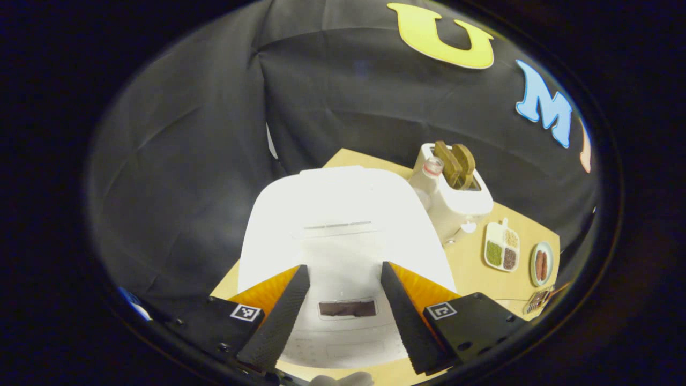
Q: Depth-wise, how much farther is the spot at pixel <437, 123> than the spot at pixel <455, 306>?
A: Along the depth axis, the spot at pixel <437, 123> lies beyond the spot at pixel <455, 306> by 409 mm.
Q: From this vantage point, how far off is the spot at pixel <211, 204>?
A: Looking through the camera, the spot at pixel <211, 204> is about 586 mm away.
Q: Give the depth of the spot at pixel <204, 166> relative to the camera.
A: The depth of the spot at pixel <204, 166> is 491 mm.
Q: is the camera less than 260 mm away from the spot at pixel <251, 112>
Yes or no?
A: no
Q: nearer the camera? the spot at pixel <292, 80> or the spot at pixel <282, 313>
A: Between the spot at pixel <292, 80> and the spot at pixel <282, 313>, the lens is nearest to the spot at pixel <282, 313>.
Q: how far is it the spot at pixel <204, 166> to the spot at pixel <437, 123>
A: The segment joining the spot at pixel <204, 166> and the spot at pixel <437, 123> has a length of 868 mm.
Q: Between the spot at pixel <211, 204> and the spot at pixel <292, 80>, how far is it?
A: The 3D distance between the spot at pixel <292, 80> and the spot at pixel <211, 204> comes to 675 mm.
